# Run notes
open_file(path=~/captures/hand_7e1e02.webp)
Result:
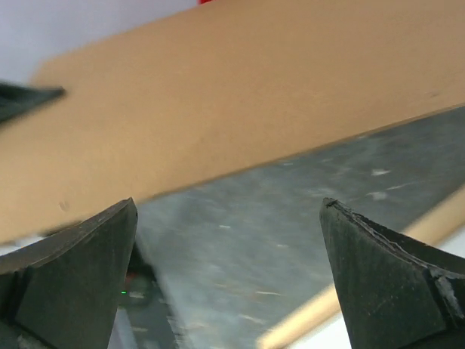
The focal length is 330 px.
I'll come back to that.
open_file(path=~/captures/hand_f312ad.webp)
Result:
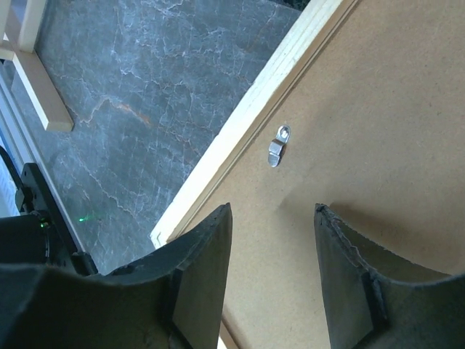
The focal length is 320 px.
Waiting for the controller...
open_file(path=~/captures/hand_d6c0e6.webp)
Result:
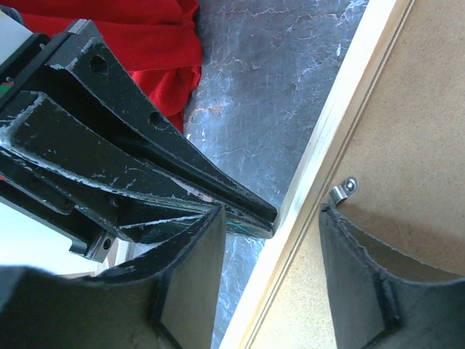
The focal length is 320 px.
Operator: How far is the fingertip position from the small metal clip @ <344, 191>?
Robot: 4 cm
